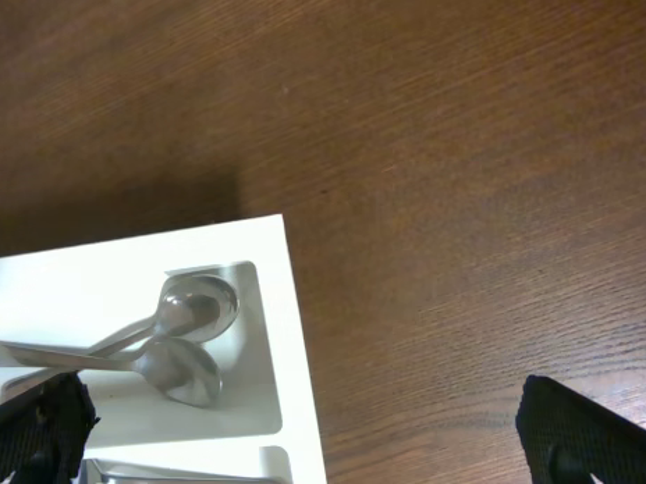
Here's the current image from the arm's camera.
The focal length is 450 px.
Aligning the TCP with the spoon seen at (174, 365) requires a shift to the left.
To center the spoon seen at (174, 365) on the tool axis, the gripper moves 7.7cm to the left and 11.8cm down.
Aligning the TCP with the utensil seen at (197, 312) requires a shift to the left.
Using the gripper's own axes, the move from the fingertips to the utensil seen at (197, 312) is 6.3cm to the left, 8.6cm down and 15.6cm forward.
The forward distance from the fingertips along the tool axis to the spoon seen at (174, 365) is 14.5cm.
